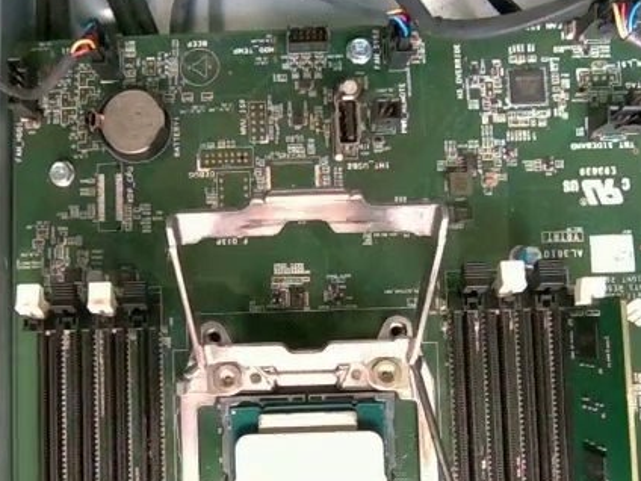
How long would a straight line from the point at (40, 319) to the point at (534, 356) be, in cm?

roughly 14.6 cm

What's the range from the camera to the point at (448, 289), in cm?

roughly 18.4 cm

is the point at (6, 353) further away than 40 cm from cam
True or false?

false

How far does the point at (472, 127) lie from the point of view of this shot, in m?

roughly 0.192 m

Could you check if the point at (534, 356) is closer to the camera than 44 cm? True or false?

true

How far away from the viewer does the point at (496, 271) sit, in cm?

roughly 18.0 cm

